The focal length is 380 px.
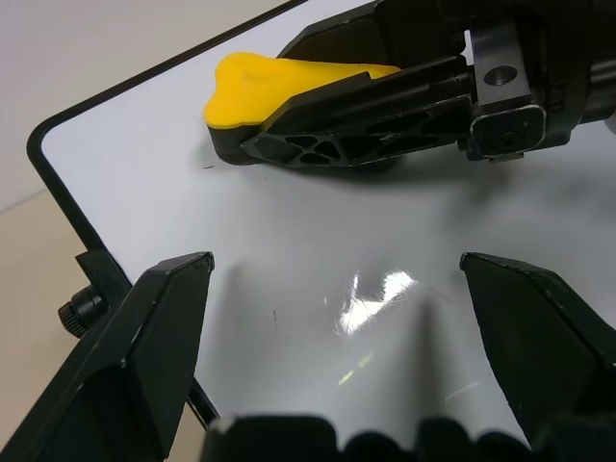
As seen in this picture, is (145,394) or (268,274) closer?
(145,394)

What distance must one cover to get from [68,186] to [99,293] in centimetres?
4.5

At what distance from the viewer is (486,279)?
93 mm

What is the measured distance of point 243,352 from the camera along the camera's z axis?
0.11 metres

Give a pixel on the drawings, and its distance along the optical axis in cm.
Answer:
(274, 314), 11.5 cm

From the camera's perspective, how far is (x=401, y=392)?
0.11 metres

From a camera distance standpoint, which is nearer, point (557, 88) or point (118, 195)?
point (557, 88)

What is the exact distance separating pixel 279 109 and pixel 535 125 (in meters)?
0.07

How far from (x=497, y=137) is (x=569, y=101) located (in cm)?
2.0

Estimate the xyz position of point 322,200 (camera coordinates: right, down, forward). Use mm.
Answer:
(5, -11, 134)

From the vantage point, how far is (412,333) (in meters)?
0.11

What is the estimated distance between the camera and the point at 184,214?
0.425ft

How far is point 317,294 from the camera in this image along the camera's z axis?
0.388 ft

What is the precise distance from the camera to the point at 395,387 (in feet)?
0.35

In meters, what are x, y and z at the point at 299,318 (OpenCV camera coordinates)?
(-0.002, 0.026, 0.115)

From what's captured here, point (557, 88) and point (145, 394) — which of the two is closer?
point (145, 394)

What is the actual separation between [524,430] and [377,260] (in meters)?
0.06

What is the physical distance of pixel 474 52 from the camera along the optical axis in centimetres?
9.3
